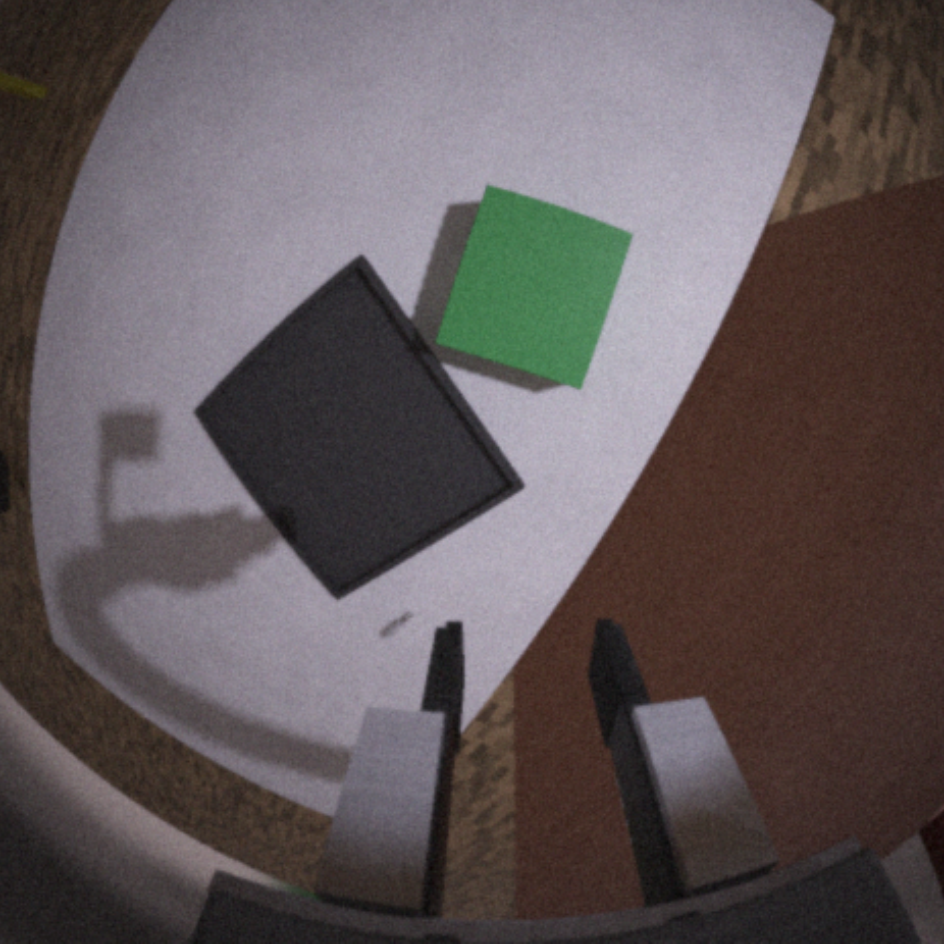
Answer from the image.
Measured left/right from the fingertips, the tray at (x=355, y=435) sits 4.9 in left.
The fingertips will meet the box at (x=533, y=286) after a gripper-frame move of 0.6 in right, 4.7 in up and 7.8 in forward.
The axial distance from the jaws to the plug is 9.1 in.
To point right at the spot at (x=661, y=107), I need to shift 5.0 in right and 11.5 in up.
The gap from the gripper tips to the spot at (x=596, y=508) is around 10.0 in.
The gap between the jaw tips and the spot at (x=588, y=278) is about 9.4 in.
